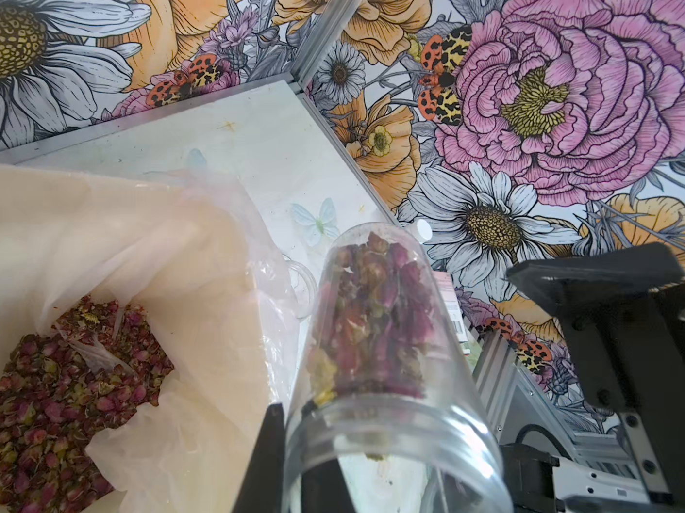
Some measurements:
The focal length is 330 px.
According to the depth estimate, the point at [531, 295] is 215 millimetres from the camera.
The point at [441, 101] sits 650 millimetres from the camera.
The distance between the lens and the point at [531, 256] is 711 millimetres.
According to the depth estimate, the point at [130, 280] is 270 millimetres from the camera.
